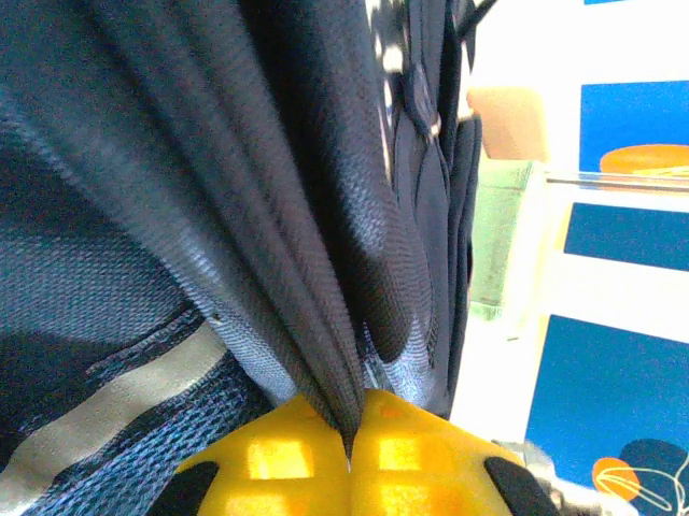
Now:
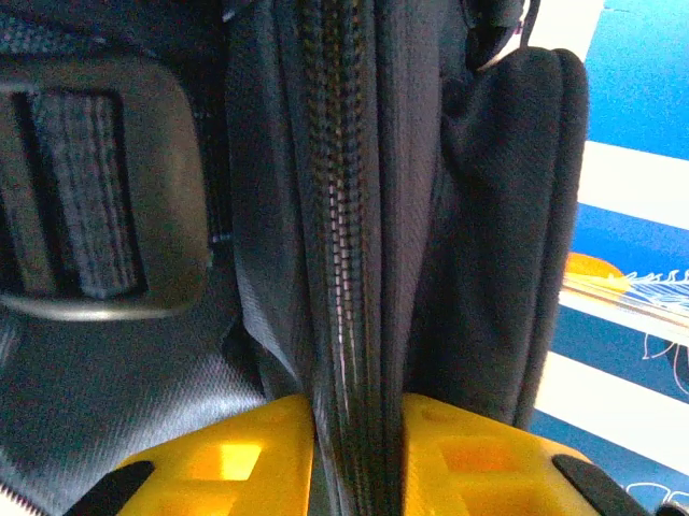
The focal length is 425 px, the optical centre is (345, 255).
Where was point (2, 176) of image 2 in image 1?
out of view
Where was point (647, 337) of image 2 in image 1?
out of view
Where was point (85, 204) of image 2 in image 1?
out of view
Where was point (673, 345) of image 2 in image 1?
out of view
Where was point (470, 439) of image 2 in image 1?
moved
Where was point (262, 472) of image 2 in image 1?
on the gripper
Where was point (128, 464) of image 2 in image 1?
on the gripper
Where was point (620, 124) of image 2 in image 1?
out of view
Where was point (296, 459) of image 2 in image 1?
on the gripper
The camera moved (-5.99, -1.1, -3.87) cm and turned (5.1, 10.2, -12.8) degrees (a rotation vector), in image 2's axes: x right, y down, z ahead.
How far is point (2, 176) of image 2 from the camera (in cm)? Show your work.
Match in image 1: out of view, so can't triangulate
Depth: about 6.3 cm
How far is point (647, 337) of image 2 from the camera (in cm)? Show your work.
Match in image 1: out of view, so can't triangulate
Depth: about 77.6 cm
